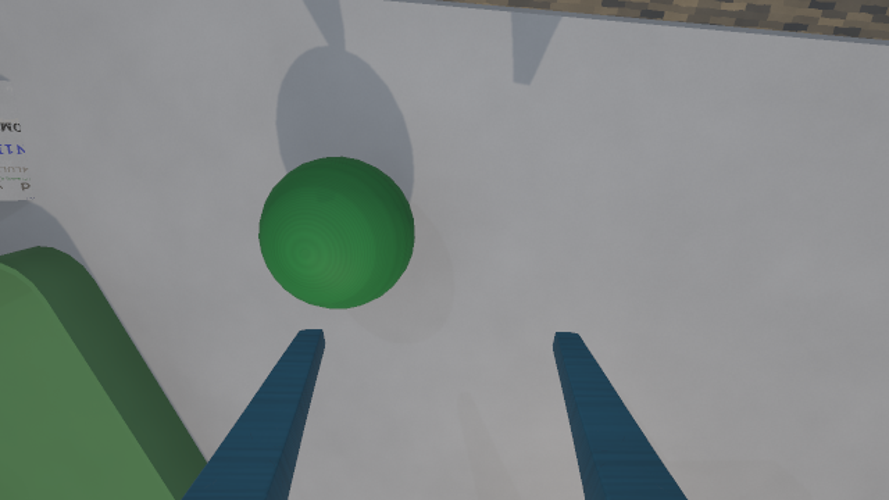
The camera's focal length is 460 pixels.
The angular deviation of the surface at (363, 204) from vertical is 39 degrees.
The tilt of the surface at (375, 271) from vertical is 40 degrees.
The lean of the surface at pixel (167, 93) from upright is 90 degrees.
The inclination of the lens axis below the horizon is 71 degrees.
